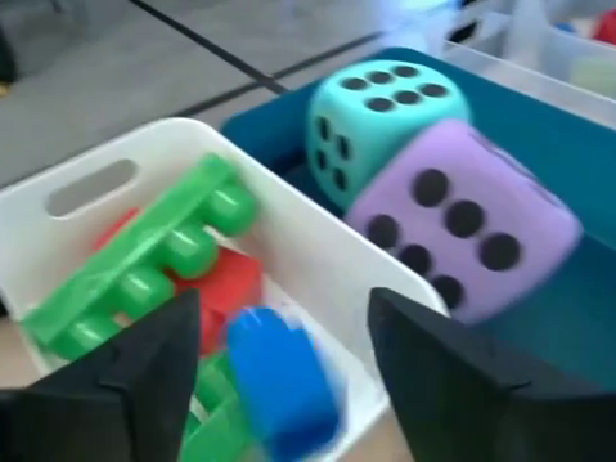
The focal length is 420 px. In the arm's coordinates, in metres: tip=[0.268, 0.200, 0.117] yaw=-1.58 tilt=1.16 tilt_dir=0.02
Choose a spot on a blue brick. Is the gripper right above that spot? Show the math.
Blue brick: pixel (279, 375)
Spot straight below the gripper: (291, 386)
Gap right in the picture ≈ -0.004 m
Gap up in the picture ≈ 0.005 m
Picture right, in the arm's axes = (cos(yaw), sin(yaw)) = (cos(-1.58), sin(-1.58)) = (-0.009, -1.000)
Picture up, in the arm's axes = (-sin(yaw), cos(yaw)) = (1.000, -0.009)
Move = gap right * picture right + gap up * picture up = -0.004 * (-0.009, -1.000) + 0.005 * (1.000, -0.009) = (0.005, 0.004) m
Target = tip + move = (0.268, 0.200) + (0.005, 0.004) = (0.273, 0.204) m
Distance to move = sqrt(0.005^2 + 0.004^2) = 0.006 m
Lined up (within 0.02 m)? 0.006 < 0.02, so yes
